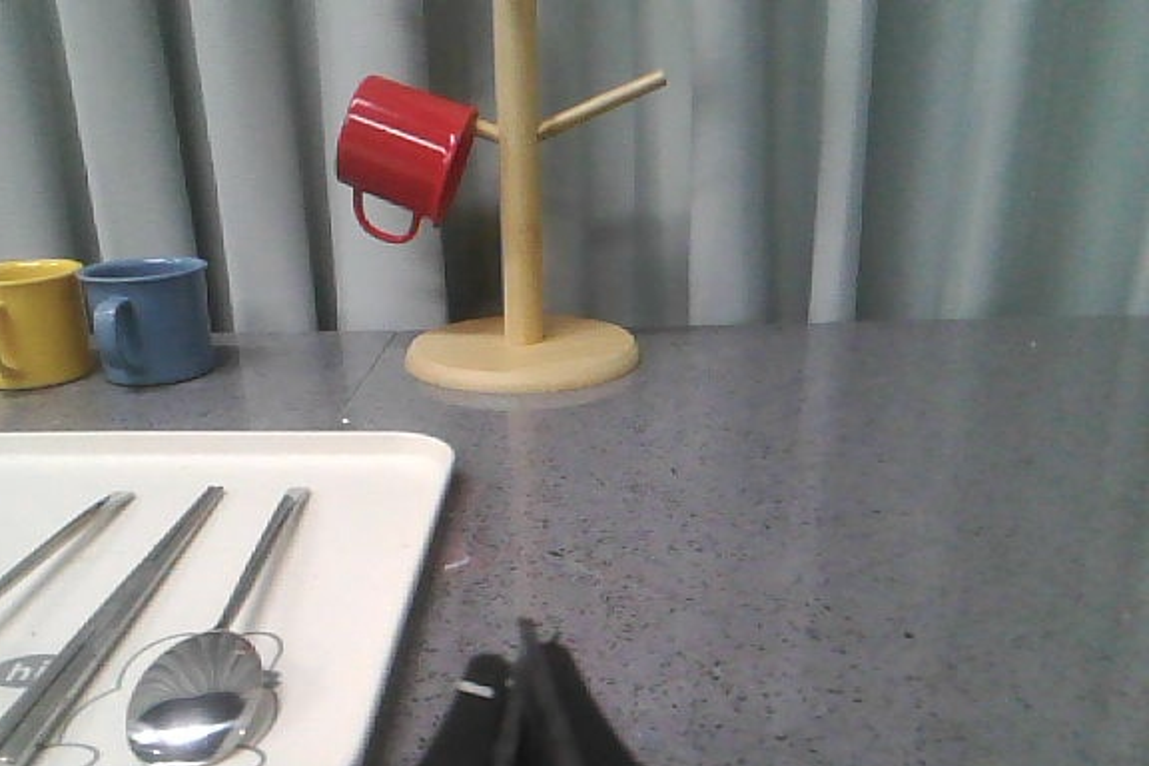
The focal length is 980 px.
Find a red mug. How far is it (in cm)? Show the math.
Position in the image: (405, 138)
Edges: (338, 143), (457, 183)
Size in pixels = sqrt((457 - 338)^2 + (183 - 143)^2) = 126 px
True size ≈ 7.2 cm
Depth = focal length * true size / size in pixels = 980 * 7.2 / 126 = 56.0 cm
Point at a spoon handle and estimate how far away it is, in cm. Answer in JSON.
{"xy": [292, 503], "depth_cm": 42.0}
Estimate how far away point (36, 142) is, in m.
0.698
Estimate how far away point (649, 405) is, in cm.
53.8
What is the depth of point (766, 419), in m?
0.511
